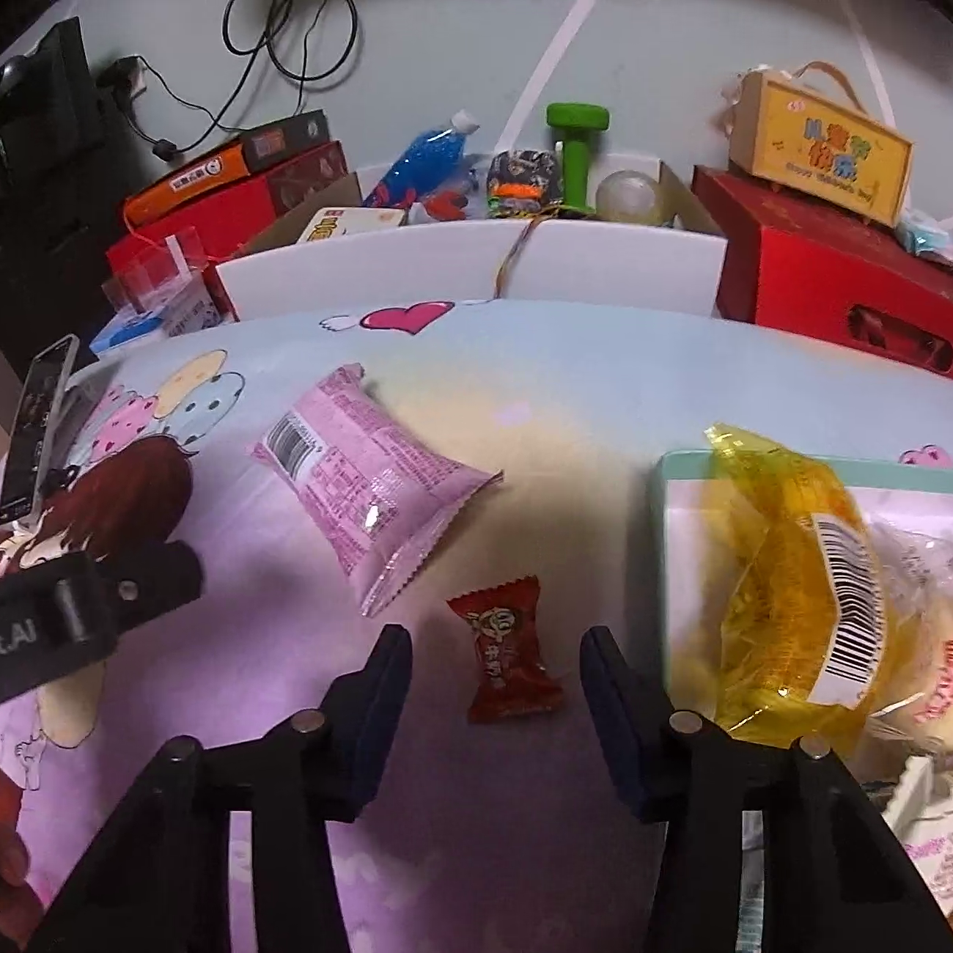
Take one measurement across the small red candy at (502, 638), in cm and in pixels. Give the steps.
Actual size ≈ 4.1 cm
Opposite edges: (492, 587), (518, 718)
Size in the image = √((518 − 492)² + (718 − 587)²) = 134 px
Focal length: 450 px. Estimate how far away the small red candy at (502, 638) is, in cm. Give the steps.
Distance = focal length × actual size / size in the image = 450 × 4.1 / 134 = 13.8 cm
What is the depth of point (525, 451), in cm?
18.4
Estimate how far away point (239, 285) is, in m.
0.31
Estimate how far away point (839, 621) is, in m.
0.08
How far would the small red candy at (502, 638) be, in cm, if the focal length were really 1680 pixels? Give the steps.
Distance = focal length × actual size / size in the image = 1680 × 4.1 / 134 = 51.4 cm
